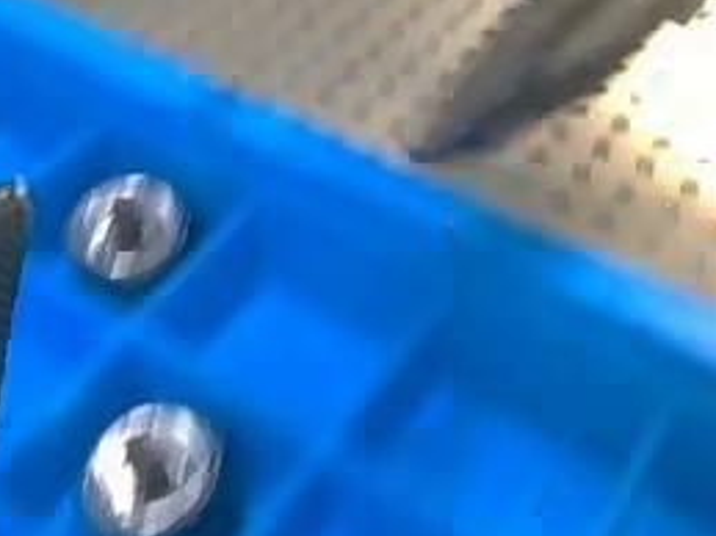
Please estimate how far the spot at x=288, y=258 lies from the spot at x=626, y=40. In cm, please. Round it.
roughly 11 centimetres
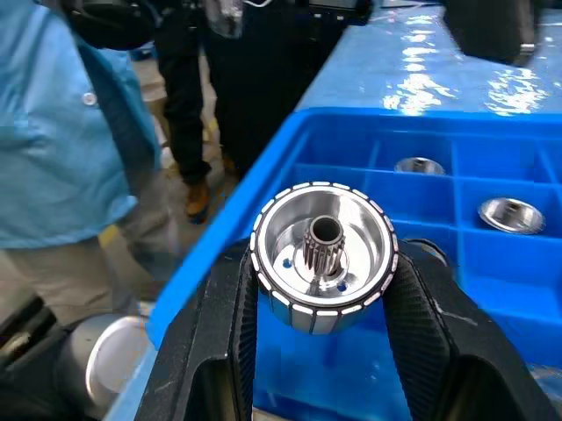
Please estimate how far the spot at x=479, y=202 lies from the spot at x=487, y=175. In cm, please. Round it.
roughly 5 centimetres
